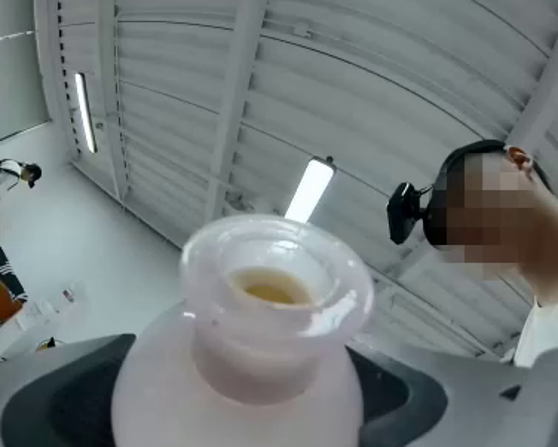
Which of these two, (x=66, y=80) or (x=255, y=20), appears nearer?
(x=255, y=20)

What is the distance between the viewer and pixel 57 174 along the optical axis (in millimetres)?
3011

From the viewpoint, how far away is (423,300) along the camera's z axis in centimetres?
206.7

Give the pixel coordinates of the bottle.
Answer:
(241, 364)

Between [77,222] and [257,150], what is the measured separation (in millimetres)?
3153

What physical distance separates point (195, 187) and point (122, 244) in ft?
5.101

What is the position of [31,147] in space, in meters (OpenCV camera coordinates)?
(-4.331, -1.444, 2.393)

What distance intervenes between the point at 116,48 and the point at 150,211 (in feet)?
7.831

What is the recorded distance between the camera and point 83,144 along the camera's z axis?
10.153 ft

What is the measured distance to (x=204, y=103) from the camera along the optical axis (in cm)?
186.1

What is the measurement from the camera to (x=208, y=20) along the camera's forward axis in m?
1.389

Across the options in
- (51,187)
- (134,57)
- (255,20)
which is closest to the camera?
(255,20)

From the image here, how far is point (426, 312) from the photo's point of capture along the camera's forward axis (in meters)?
2.130

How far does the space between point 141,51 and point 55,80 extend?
2463 mm

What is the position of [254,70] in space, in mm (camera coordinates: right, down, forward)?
(-146, -1195, 1550)

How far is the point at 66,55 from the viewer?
80.13 inches

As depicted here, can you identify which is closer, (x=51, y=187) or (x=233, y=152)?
(x=233, y=152)

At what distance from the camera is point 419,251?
5.950 ft
